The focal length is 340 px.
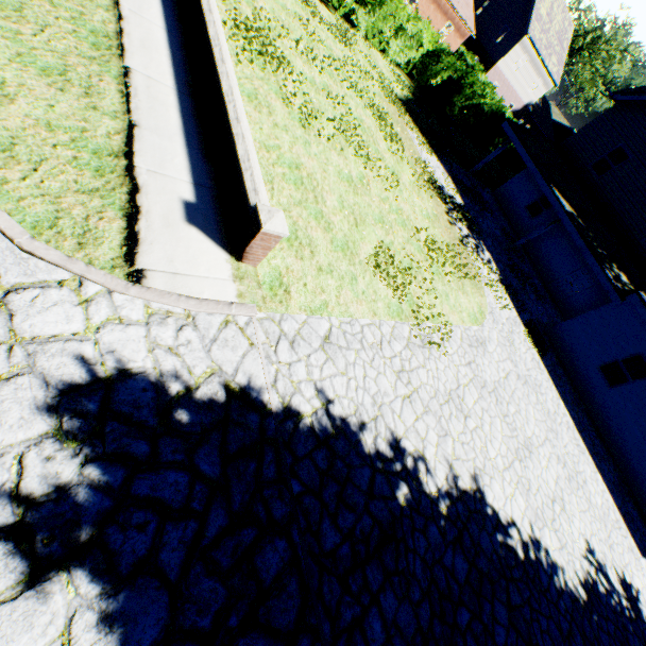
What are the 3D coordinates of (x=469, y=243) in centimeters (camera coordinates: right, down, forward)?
(577, -312, 1328)

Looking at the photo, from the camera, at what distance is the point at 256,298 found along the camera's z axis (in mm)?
5232

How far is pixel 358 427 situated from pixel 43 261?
181 inches

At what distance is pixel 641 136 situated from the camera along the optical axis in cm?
1661

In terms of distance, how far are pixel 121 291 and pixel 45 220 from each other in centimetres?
107

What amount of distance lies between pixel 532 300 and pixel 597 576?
11.1 m

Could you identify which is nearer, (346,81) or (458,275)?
(458,275)

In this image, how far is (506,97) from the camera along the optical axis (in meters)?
41.0

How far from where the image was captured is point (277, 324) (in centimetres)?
535

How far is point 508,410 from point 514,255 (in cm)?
1158

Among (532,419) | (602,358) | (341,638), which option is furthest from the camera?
(602,358)

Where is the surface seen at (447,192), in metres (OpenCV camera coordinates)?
(5.52, -5.74, 14.84)

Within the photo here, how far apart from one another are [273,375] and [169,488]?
1894 millimetres

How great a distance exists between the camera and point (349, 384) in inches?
227

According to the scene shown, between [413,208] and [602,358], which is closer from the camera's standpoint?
[413,208]

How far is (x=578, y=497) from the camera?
9533 mm

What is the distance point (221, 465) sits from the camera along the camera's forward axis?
3870mm

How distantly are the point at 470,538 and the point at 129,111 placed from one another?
8.99 m

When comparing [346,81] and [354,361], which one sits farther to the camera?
[346,81]

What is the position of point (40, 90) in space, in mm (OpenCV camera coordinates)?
(-3636, -2995, 4431)

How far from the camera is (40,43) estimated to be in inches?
187

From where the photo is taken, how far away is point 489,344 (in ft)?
33.8

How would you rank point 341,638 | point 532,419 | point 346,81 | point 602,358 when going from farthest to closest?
point 602,358, point 346,81, point 532,419, point 341,638
